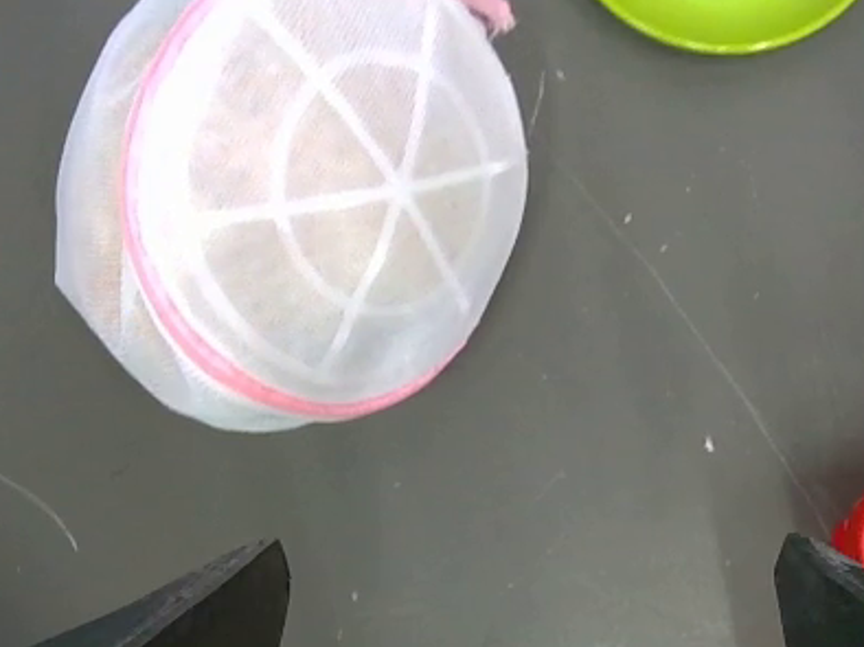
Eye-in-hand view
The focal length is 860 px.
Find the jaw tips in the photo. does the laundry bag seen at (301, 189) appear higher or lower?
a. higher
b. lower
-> a
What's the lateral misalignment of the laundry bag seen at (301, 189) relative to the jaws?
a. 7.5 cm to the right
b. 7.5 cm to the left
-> b
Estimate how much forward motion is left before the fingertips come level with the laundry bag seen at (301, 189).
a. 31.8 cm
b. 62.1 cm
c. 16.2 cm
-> c
